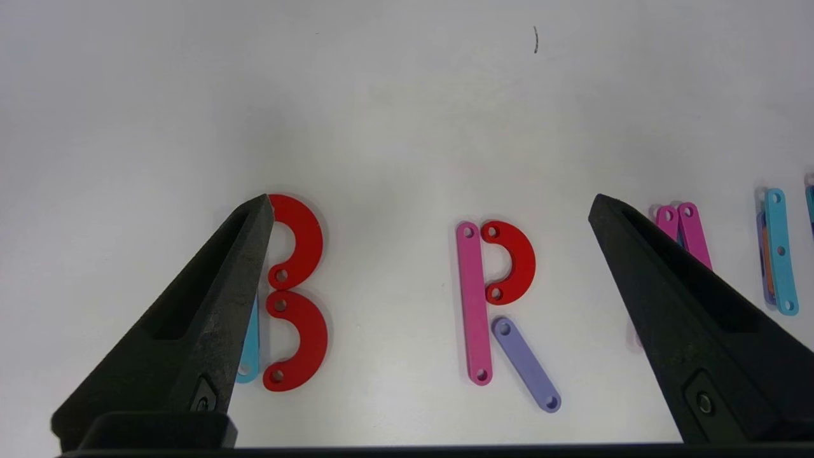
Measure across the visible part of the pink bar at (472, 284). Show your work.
Actual span ≈ 13.2 cm
Endpoints: (467, 221), (481, 384)
Span in the image = √((481 − 467)² + (384 − 221)²) = 164 px
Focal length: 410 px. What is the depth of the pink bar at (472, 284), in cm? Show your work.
Depth = focal length × actual span ÷ span in the image = 410 × 13.2 ÷ 164 = 33.0 cm
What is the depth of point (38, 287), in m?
0.284
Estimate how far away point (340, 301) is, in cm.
31.8
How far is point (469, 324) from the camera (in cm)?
32.7
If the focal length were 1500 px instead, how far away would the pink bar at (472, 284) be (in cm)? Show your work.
Depth = focal length × actual span ÷ span in the image = 1500 × 13.2 ÷ 164 = 120.7 cm
